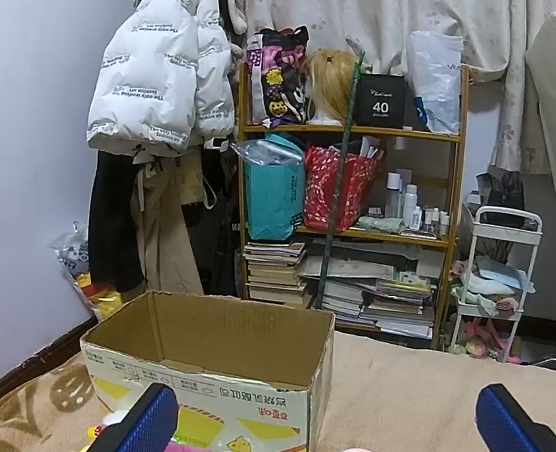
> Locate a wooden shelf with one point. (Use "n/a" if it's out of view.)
<413, 240>
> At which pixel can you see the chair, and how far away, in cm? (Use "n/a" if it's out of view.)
n/a
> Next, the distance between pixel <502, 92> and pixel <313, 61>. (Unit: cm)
66.9 cm
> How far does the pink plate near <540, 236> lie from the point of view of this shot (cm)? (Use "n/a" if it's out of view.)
n/a
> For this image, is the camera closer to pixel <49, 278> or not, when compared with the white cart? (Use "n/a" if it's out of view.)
no
